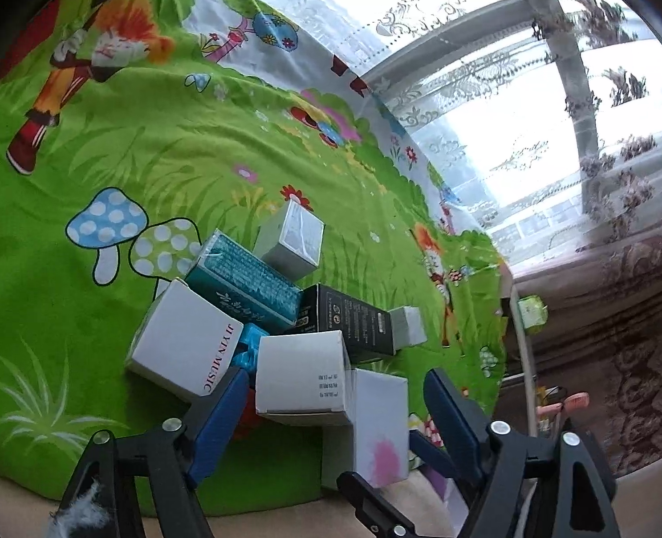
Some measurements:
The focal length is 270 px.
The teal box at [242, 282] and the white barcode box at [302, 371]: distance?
6.2cm
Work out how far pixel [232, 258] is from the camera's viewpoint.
14.8cm
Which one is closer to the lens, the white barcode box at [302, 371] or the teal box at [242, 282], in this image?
the white barcode box
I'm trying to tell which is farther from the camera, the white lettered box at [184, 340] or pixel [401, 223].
pixel [401, 223]
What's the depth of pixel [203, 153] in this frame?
19.5cm
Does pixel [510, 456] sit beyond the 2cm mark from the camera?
yes
